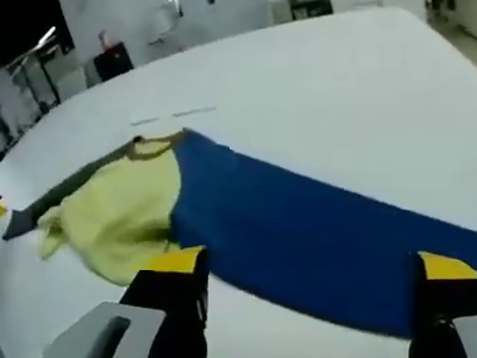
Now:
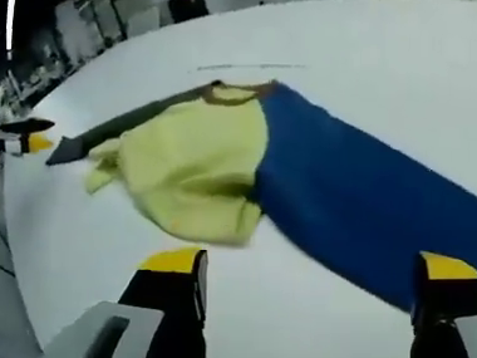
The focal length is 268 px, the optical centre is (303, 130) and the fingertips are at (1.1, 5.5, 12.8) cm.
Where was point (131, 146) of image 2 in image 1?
[70, 210]
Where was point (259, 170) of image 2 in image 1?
[173, 214]
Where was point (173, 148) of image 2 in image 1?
[105, 205]
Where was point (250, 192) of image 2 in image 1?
[170, 235]
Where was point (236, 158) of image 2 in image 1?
[154, 206]
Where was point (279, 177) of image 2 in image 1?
[191, 219]
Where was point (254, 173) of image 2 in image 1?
[169, 218]
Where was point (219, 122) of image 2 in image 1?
[140, 176]
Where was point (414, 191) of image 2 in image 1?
[317, 209]
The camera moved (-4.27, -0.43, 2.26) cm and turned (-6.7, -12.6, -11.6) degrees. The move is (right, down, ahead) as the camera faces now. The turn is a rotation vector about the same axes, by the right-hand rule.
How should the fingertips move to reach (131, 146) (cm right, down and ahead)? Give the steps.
In image 1: (70, 210)
Lens distortion: too large to triangulate
Depth by eye ≈ 27.1 cm
Right of the camera ≈ -20.5 cm
Down from the camera ≈ 1.9 cm
Offset = (right, down, depth) - fingertips = (-20.5, 1.9, 27.1) - (1.1, 5.5, 12.8) = (-21.6, -3.6, 14.3) cm
Would closing now pinch that exact spot? no
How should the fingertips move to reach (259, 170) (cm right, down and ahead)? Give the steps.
In image 1: (173, 214)
Lens distortion: too large to triangulate
Depth by eye ≈ 23.5 cm
Right of the camera = (x - centre x) · depth / focal length = (259 - 303) · 23.5 / 268 = -3.9 cm
Down from the camera = (y - centre y) · depth / focal length = (170 - 130) · 23.5 / 268 = 3.5 cm
Offset = (right, down, depth) - fingertips = (-3.9, 3.5, 23.5) - (1.1, 5.5, 12.8) = (-5.0, -2.0, 10.7) cm
Would closing now pinch that exact spot? no
